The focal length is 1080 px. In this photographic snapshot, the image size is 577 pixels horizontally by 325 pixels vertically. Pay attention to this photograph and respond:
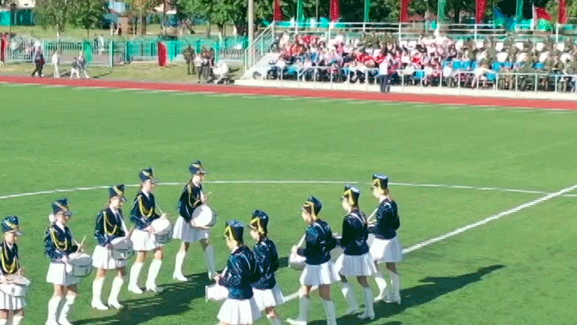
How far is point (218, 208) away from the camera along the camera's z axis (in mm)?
19563

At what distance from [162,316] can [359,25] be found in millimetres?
54375

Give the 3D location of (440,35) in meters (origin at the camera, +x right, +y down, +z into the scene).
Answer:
(7.56, -6.30, 53.91)

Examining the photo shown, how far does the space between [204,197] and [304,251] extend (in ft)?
9.07

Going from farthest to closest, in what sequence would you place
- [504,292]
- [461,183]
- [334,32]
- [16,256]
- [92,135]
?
[334,32] → [92,135] → [461,183] → [504,292] → [16,256]

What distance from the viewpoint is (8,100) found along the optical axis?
41.3 m

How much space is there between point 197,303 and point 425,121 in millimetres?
22334

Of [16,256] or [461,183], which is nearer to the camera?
[16,256]

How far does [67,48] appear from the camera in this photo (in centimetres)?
6678

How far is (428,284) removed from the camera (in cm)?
1435

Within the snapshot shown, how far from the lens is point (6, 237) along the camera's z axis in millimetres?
11132

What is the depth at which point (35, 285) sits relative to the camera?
46.2 ft

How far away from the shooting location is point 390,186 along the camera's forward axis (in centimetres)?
2156

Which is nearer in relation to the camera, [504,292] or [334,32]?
[504,292]

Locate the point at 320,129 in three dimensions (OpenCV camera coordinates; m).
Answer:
(0.94, -0.98, 32.21)

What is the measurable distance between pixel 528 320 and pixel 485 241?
169 inches

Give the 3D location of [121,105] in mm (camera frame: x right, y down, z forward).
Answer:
(-6163, -2121, 39796)

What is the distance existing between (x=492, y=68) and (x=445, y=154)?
854 inches

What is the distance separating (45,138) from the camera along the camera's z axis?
29375 millimetres

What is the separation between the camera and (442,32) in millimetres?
58600

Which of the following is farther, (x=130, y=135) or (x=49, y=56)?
(x=49, y=56)

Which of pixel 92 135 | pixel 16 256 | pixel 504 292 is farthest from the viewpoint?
pixel 92 135

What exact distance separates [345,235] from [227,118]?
75.5 ft
